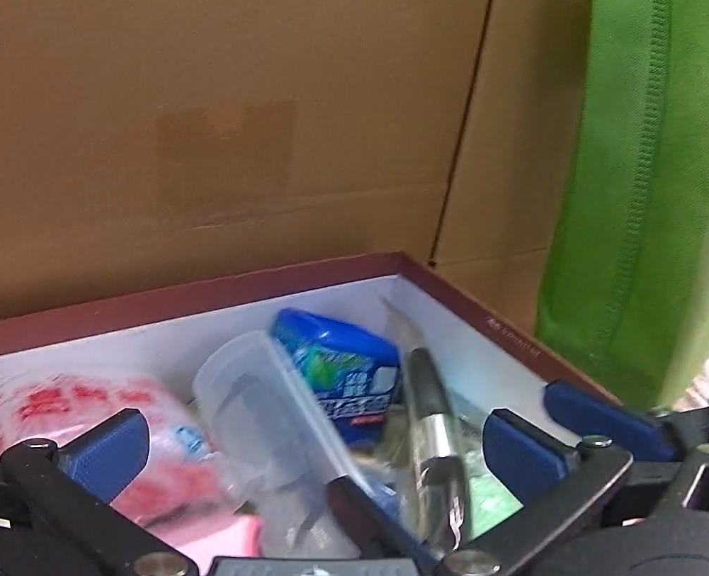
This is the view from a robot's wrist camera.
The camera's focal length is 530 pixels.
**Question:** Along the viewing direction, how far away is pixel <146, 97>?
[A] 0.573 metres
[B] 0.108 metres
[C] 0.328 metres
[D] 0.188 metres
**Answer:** [D] 0.188 metres

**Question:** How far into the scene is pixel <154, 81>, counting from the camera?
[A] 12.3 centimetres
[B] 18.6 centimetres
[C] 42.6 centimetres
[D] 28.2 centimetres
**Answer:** [B] 18.6 centimetres

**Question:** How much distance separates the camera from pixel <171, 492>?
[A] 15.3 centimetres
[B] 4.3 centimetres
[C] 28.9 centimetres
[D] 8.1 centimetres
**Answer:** [A] 15.3 centimetres

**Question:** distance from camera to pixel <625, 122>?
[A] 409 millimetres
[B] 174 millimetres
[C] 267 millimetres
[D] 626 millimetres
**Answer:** [C] 267 millimetres

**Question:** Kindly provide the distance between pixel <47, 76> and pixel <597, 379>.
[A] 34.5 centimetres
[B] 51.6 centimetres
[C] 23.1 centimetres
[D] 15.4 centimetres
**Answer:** [A] 34.5 centimetres

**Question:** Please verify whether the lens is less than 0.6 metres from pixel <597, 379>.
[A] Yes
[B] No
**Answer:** [A] Yes

